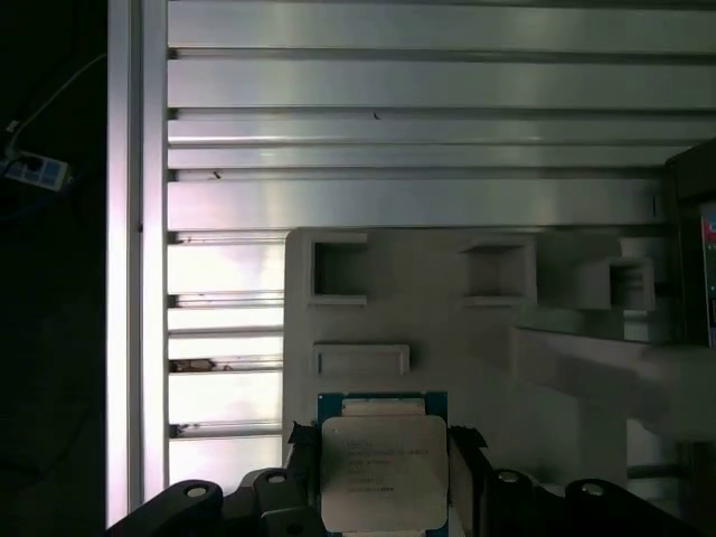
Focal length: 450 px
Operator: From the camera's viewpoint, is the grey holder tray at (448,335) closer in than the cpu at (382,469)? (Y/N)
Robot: N
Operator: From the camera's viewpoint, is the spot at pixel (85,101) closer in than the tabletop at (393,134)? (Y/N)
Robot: N
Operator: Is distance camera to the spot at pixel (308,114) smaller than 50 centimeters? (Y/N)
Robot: Y
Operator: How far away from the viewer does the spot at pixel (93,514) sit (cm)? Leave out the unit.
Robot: 104.1
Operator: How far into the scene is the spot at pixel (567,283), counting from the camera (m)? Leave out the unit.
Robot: 0.281
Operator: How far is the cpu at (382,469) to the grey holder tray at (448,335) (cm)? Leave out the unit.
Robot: 14.0
